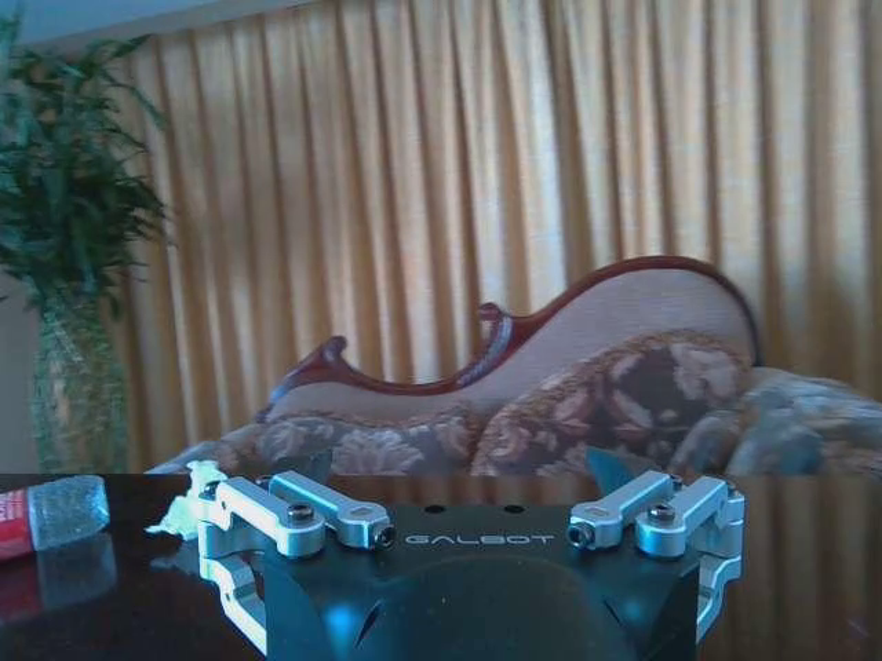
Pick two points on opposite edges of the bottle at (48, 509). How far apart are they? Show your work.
Real size ≈ 6.1 cm
Endpoints: (42, 483), (57, 545)
Apparent size = √((57 − 42)² + (545 − 483)²) = 64 px
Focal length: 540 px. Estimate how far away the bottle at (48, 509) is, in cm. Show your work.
Depth = focal length × real size / apparent size = 540 × 6.1 / 64 = 51.5 cm
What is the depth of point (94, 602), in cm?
41.6
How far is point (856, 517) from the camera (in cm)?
46.1
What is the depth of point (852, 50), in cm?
196.9
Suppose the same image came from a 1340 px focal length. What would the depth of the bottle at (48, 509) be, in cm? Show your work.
Depth = focal length × real size / apparent size = 1340 × 6.1 / 64 = 127.7 cm
